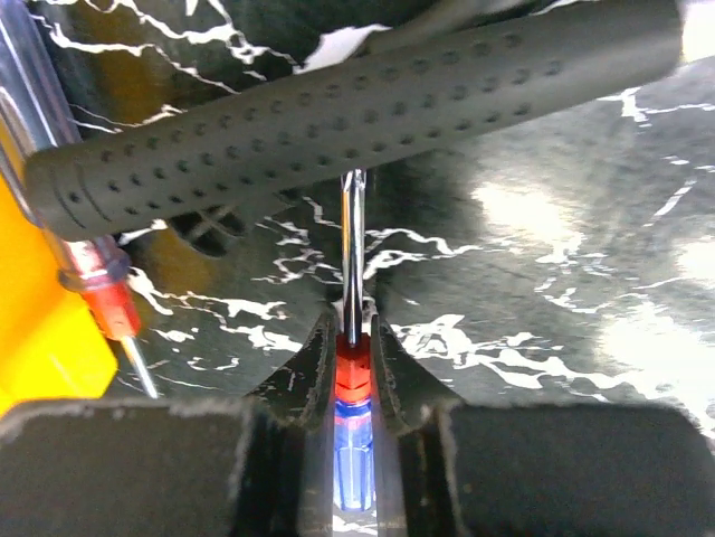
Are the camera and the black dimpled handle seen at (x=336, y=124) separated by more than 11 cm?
No
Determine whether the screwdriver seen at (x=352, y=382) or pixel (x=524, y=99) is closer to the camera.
pixel (x=524, y=99)
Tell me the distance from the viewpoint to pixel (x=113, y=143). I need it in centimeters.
8.7
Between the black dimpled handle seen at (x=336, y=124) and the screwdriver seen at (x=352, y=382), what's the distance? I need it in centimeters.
8.8
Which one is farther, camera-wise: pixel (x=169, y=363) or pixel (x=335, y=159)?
pixel (x=169, y=363)
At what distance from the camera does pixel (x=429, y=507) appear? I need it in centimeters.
4.7
